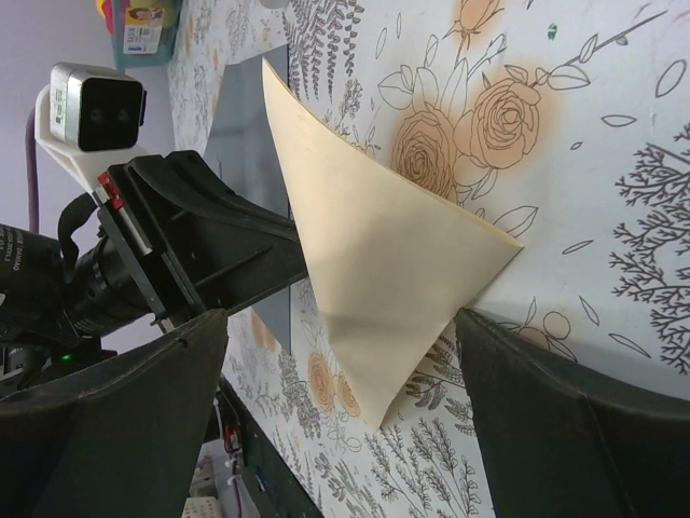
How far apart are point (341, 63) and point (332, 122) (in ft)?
0.096

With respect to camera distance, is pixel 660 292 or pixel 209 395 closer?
pixel 660 292

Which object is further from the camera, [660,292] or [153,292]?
[153,292]

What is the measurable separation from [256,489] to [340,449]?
0.300 m

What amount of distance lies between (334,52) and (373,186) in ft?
0.373

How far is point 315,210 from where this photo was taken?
148 millimetres

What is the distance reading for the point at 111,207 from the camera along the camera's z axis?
22.8 cm

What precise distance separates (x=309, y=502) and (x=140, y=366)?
29.4 cm

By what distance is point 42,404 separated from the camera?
0.067 metres

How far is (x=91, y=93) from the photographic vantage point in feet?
0.733

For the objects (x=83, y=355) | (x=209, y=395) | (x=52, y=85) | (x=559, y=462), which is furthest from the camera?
(x=83, y=355)

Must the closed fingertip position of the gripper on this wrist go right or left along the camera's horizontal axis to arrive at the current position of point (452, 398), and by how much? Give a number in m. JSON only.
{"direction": "right", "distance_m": 0.043}

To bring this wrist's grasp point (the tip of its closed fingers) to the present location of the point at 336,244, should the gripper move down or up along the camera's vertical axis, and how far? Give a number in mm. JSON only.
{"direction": "up", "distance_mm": 26}

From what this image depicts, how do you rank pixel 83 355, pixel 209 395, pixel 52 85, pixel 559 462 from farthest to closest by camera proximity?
pixel 83 355 → pixel 52 85 → pixel 209 395 → pixel 559 462

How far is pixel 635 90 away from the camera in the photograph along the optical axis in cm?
9.4

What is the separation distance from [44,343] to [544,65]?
32.7 centimetres

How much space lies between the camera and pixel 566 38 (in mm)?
106

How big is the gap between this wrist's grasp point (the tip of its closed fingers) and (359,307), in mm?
16

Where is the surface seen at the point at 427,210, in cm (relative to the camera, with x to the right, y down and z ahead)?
(2.6, -1.6, 13.3)

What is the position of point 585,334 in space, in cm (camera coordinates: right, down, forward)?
(6.4, 1.9, 11.1)

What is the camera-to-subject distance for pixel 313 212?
149mm

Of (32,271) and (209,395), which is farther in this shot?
(32,271)

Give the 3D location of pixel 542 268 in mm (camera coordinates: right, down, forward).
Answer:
(56, 1, 120)

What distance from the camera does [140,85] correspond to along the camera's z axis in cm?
24.8

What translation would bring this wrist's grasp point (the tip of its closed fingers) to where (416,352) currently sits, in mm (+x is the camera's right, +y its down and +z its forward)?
(29, 16, 17)

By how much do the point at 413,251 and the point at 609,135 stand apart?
64mm

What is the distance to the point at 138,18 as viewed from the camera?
0.561 m
